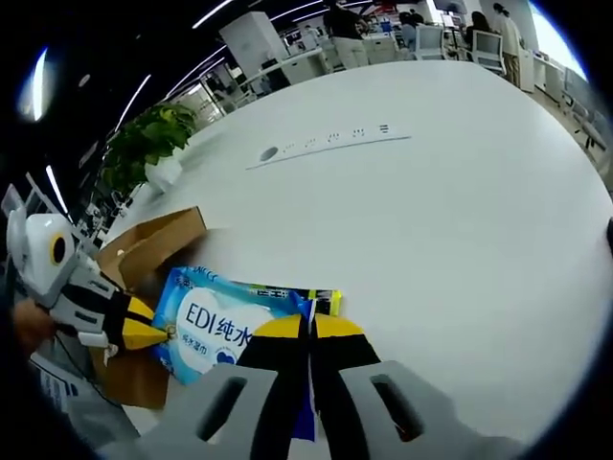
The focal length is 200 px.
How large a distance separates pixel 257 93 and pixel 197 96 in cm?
249.6

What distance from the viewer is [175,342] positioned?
13.2cm

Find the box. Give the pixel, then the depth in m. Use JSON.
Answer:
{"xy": [144, 259], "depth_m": 0.173}

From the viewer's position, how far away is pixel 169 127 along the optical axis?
0.437m

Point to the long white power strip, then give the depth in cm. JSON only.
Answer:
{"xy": [330, 144], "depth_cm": 29.9}

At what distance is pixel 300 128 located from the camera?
1.239 ft

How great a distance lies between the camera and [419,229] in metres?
0.164

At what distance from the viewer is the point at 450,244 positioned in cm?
14.2

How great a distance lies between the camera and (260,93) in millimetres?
3734

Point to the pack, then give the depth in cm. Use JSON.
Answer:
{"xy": [226, 322], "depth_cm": 13.2}

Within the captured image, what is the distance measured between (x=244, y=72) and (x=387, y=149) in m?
5.767

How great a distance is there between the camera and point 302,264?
0.194 m

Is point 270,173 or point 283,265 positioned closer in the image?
point 283,265

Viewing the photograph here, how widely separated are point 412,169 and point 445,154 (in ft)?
0.183

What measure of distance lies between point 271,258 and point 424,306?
15.6 cm

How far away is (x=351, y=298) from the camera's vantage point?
0.508 ft

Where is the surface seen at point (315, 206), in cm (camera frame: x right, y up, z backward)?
(0.9, 2.3, -23.1)

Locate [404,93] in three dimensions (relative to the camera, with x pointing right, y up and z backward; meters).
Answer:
(0.209, 0.287, -0.328)

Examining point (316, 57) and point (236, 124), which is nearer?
point (236, 124)

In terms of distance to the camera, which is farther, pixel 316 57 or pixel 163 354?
pixel 316 57
